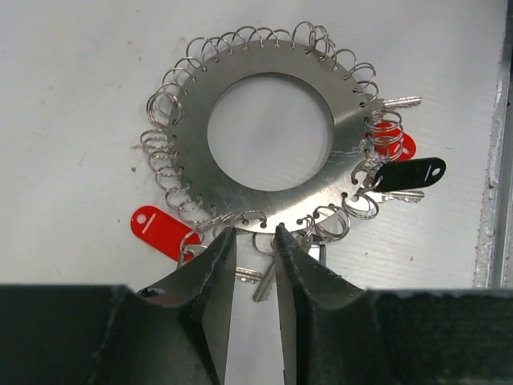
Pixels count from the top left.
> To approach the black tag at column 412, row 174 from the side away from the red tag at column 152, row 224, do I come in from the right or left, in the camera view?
right
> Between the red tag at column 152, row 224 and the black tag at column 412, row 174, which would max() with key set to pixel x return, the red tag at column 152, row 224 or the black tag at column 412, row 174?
the black tag
